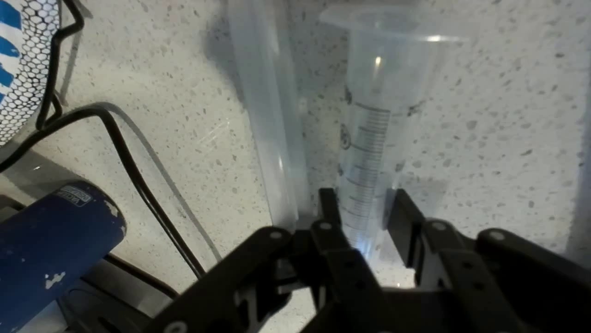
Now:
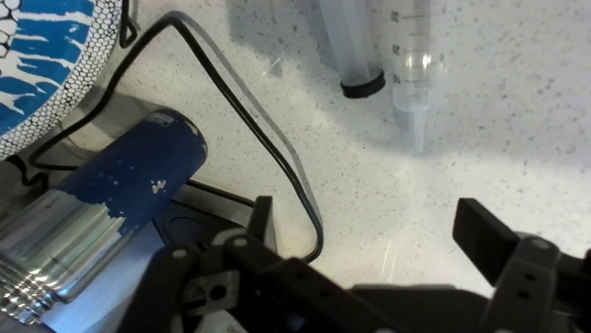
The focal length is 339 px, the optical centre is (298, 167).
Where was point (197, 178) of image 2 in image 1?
[111, 251]
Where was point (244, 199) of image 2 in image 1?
[161, 283]
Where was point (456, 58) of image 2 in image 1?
hidden
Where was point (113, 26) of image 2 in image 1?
[35, 98]
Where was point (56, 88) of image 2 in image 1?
out of view
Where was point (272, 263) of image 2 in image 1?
on the gripper
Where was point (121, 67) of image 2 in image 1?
[38, 134]
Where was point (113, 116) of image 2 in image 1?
[24, 170]
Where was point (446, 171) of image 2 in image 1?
hidden
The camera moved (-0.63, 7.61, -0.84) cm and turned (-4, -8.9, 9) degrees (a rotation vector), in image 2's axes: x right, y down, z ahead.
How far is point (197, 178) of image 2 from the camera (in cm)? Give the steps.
Match in image 1: (111, 251)
Lens distortion: small
Without the rotation = (111, 251) rotated by (4, 8.9, -9) degrees = (189, 244)
Shift in y = 244 - 178 = 66 px
Pixels from centre = 244 - 167 = 77 px
Depth = (focal length * move down - pixels from centre * move ahead) / shift = (339 * 7.61 - 77 * (-0.84)) / 66 = (2579.79 - (-64.68)) / 66 = 2644.47 / 66 = 40.1 cm
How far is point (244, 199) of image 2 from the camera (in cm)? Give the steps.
Match in image 1: (161, 283)
Lens distortion: small
Without the rotation = (161, 283) rotated by (4, 8.9, -9) degrees = (238, 267)
Shift in y = 267 - 199 = 68 px
Pixels from centre = 267 - 167 = 100 px
Depth = (focal length * move down - pixels from centre * move ahead) / shift = (339 * 7.61 - 100 * (-0.84)) / 68 = (2579.79 - (-84)) / 68 = 2663.79 / 68 = 39.2 cm
